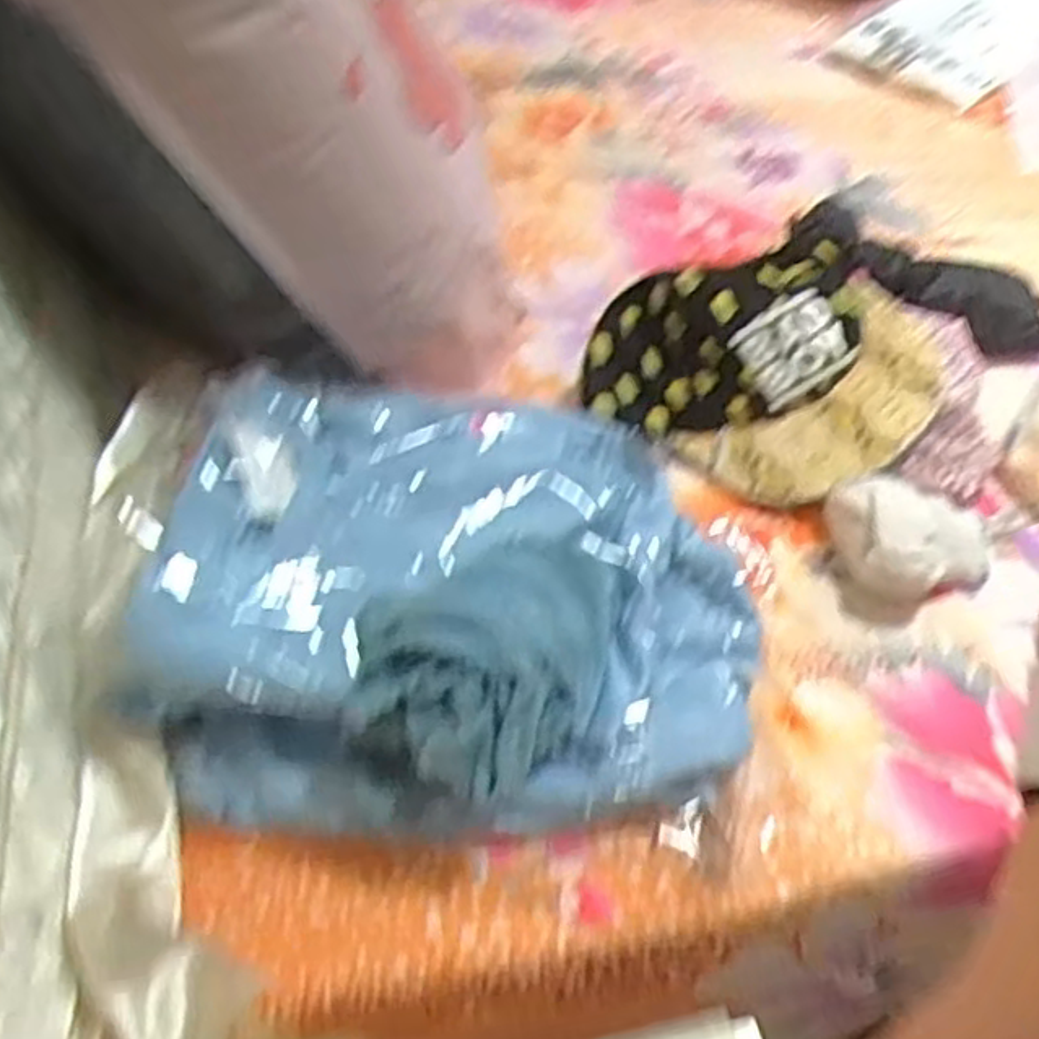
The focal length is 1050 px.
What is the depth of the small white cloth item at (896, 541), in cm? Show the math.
Endpoints: (826, 551), (991, 551)
Real size ≈ 10.8 cm
Size in the image = 991 - 826 = 165 px
Distance from the camera = focal length * real size / size in the image = 1050 * 10.8 / 165 = 68.7 cm
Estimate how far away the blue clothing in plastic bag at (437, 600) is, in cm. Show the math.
Endpoints: (118, 629), (761, 625)
Real size ≈ 38.0 cm
Size in the image = sqrt((761 - 118)^2 + (629 - 625)^2) = 643 px
Distance from the camera = focal length * real size / size in the image = 1050 * 38.0 / 643 = 62.1 cm
